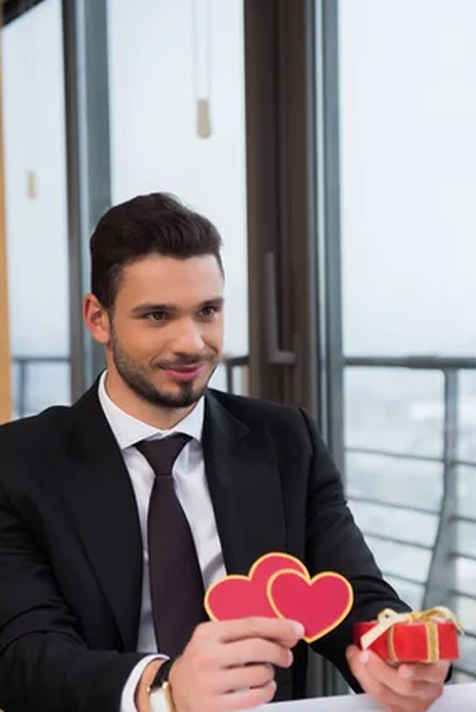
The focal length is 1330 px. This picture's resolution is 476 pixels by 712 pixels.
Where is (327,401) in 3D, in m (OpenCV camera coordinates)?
(0.23, 0.12, 3.48)

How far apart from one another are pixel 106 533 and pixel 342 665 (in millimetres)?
377

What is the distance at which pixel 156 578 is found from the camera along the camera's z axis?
5.96 ft

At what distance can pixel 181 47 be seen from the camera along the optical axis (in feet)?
13.4

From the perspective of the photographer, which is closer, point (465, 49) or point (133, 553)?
point (133, 553)

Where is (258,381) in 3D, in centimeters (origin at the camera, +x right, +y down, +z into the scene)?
(6, 7, 359)

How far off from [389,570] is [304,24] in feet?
4.87

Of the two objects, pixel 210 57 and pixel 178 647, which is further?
pixel 210 57

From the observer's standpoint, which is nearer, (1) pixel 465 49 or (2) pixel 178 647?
(2) pixel 178 647

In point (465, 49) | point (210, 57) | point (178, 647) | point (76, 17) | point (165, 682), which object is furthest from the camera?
point (76, 17)

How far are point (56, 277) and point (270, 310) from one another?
5.37 ft

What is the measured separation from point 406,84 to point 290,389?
86 cm

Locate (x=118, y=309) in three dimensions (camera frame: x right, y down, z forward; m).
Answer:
(-0.18, -0.07, 2.03)

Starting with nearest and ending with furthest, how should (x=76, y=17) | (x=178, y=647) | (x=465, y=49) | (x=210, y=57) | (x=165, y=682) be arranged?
(x=165, y=682) → (x=178, y=647) → (x=465, y=49) → (x=210, y=57) → (x=76, y=17)

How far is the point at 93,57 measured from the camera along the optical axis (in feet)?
15.3

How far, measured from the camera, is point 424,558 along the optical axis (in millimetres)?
3530

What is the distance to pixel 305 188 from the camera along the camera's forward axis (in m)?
3.48

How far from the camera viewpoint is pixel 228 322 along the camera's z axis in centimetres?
382

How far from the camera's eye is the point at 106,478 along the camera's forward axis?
1870mm

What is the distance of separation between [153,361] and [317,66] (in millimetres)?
1722

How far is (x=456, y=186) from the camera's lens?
10.1 feet

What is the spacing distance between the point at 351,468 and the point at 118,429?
1661 mm

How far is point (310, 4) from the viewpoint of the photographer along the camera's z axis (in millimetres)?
3461
